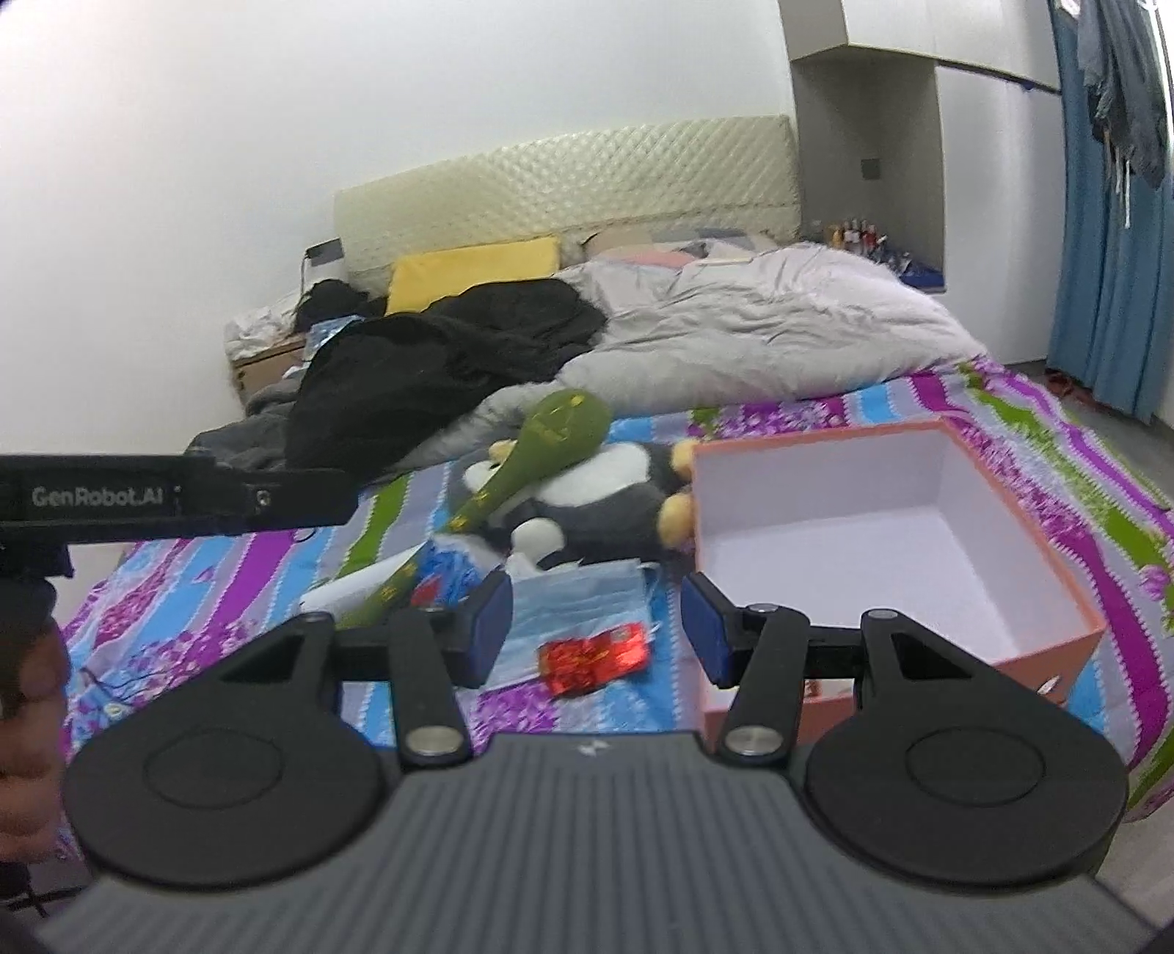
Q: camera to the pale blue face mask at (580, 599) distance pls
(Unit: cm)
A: 51.0 cm
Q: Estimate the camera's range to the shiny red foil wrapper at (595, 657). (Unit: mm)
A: 475 mm
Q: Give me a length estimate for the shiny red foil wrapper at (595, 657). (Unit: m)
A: 0.102 m
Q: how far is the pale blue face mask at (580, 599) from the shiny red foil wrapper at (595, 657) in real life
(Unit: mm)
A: 61 mm
